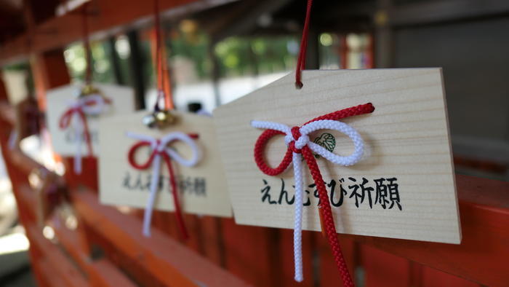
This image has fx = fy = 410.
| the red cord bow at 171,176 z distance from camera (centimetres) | 35.6 |
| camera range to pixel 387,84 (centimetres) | 20.7 |
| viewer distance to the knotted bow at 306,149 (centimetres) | 23.5 |
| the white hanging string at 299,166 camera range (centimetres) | 24.2 |
